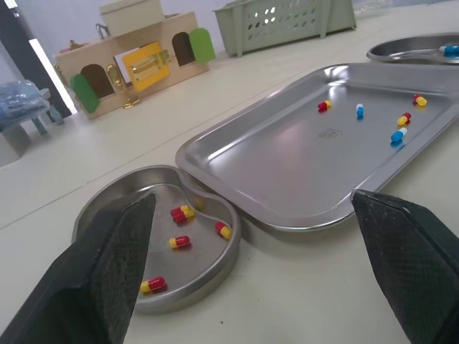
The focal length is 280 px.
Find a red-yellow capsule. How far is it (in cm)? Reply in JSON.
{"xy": [179, 241], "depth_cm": 22.0}
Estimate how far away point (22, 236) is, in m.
0.298
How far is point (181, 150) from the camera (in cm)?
31.9
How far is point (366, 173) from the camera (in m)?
0.240
